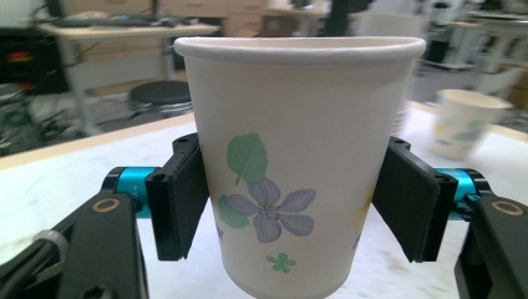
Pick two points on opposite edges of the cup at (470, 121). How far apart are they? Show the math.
Actual size ≈ 9.5 cm
Opposite edges: (465, 158), (475, 92)
Size in pixels = √((475 - 465)² + (158 - 92)²) = 67 px
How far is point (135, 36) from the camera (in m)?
1.242
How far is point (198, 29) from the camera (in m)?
1.453
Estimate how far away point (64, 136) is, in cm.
158.8
